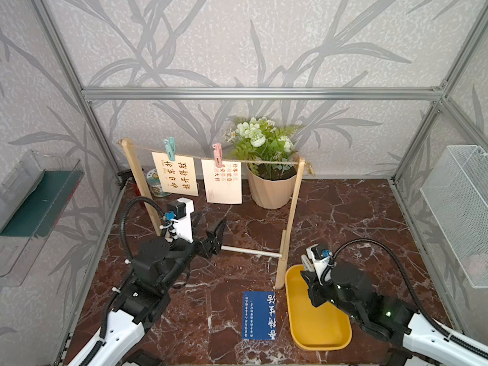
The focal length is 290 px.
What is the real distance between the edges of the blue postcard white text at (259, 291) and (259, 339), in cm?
13.8
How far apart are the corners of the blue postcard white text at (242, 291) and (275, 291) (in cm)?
10.2
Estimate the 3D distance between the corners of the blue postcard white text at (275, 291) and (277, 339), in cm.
13.6
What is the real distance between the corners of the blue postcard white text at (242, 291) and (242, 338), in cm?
13.6
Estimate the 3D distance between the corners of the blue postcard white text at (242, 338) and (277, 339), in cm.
9.9
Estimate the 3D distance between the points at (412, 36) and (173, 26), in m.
0.694
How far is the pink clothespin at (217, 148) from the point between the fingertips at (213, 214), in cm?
16.3
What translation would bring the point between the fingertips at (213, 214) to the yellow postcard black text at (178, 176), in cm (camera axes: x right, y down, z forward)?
-9.2, -9.6, 3.3
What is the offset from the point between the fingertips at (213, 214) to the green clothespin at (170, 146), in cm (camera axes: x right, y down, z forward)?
-9.0, -15.4, -5.2
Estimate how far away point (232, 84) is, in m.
0.961
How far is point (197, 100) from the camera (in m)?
1.007
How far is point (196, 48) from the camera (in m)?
0.873
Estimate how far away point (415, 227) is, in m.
1.123
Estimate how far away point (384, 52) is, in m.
0.887
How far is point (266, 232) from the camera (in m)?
1.054
